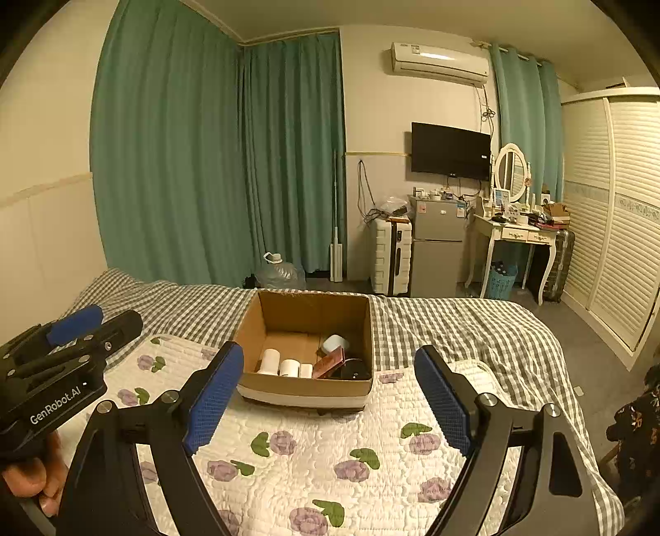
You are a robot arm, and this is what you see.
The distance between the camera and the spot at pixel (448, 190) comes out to 1.9 meters.
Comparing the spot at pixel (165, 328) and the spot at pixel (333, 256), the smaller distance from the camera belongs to the spot at pixel (165, 328).
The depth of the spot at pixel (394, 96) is 1.7 meters.
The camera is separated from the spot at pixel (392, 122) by 1.8 meters.
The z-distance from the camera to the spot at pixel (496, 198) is 1.7 meters.
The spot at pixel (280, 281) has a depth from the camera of 1.7 meters.
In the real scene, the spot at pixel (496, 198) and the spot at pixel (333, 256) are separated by 1.6 meters, point to point.
